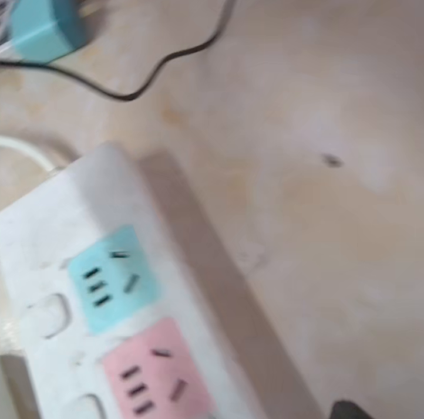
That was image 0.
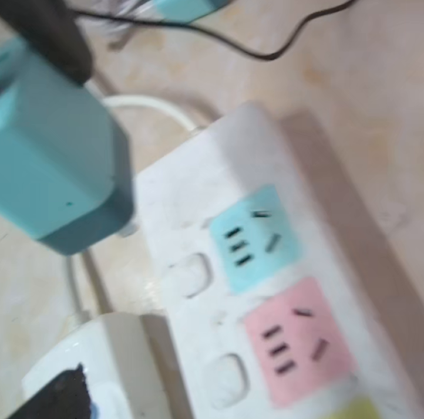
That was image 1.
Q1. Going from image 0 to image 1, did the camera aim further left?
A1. Yes.

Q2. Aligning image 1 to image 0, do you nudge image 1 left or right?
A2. Left.

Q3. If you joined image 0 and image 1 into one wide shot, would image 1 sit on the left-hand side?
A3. Yes.

